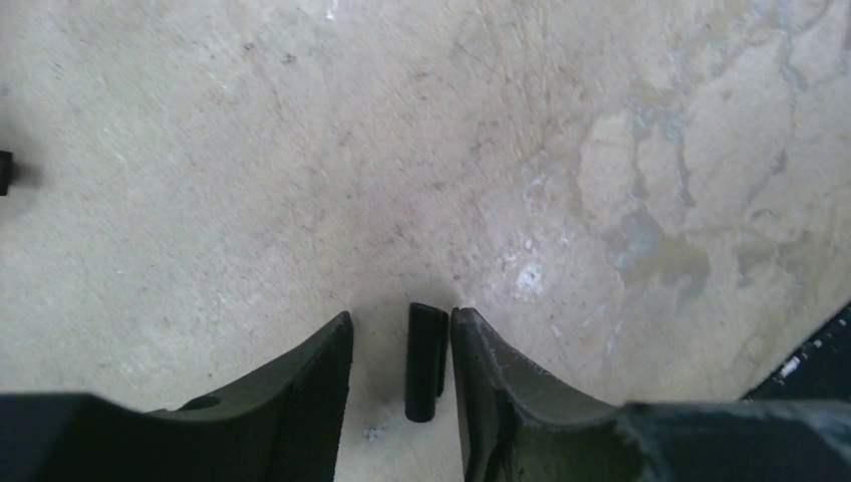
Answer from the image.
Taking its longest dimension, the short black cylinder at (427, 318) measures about 43 mm.
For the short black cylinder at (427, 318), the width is 14 mm.
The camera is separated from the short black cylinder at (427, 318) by 152 mm.
